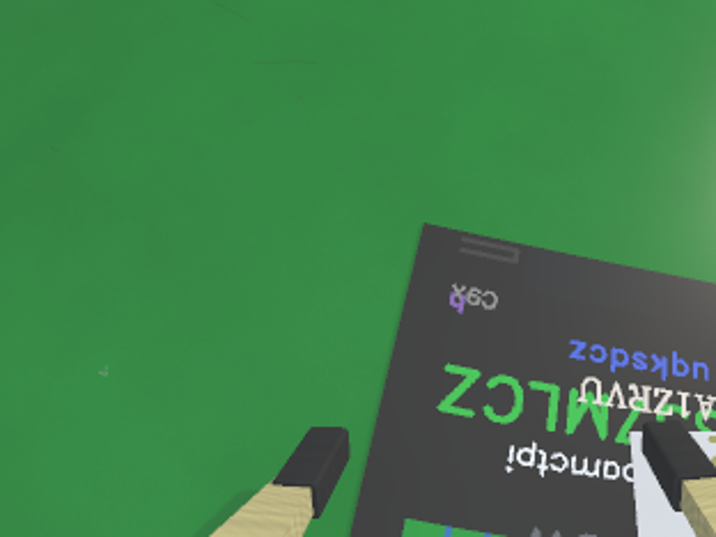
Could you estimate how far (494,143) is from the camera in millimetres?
223

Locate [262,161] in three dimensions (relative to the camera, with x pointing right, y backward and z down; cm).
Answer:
(-3.0, -21.7, -3.2)

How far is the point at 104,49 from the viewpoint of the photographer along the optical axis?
0.243 m

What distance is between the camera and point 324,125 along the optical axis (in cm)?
22.6

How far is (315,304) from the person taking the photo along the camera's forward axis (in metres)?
0.191

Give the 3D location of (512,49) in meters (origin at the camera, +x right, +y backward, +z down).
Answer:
(0.057, -0.249, -0.081)

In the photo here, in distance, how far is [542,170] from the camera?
8.58 inches

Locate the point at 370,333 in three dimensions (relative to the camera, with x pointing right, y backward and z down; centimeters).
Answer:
(0.3, -18.7, 1.7)

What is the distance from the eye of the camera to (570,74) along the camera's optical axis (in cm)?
24.3

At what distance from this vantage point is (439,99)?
23.3 centimetres

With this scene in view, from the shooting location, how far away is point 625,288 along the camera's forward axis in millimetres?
194

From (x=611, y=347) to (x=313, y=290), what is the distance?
0.083 m

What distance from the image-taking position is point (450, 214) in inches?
8.19
